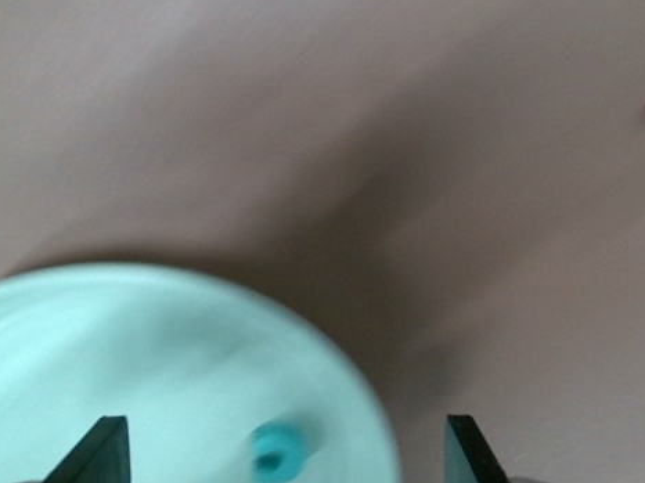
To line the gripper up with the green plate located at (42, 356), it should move 89 millimetres to the left and 14 millimetres up.
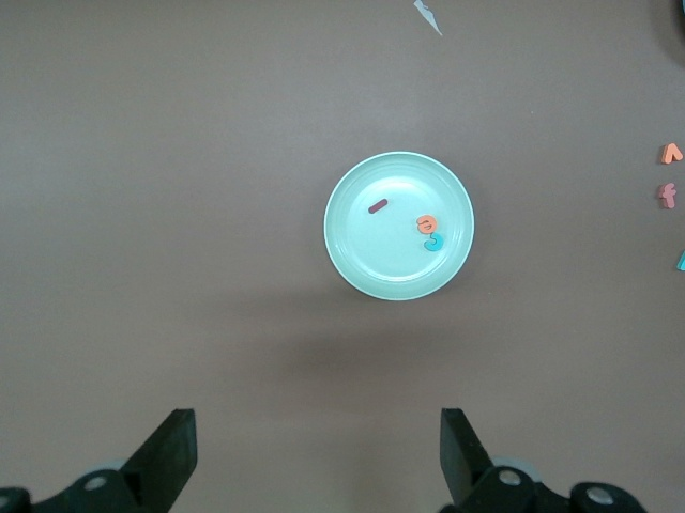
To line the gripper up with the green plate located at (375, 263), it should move 50 millimetres to the right and 23 millimetres up.
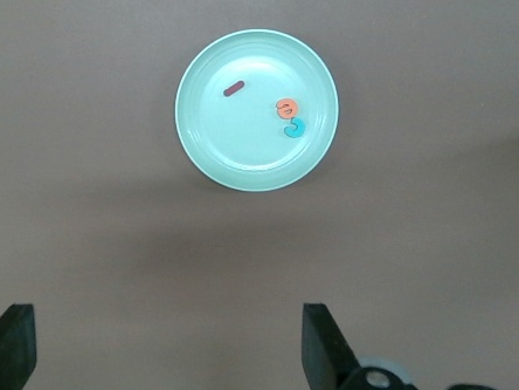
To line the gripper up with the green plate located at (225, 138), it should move 43 millimetres to the right and 30 millimetres up.
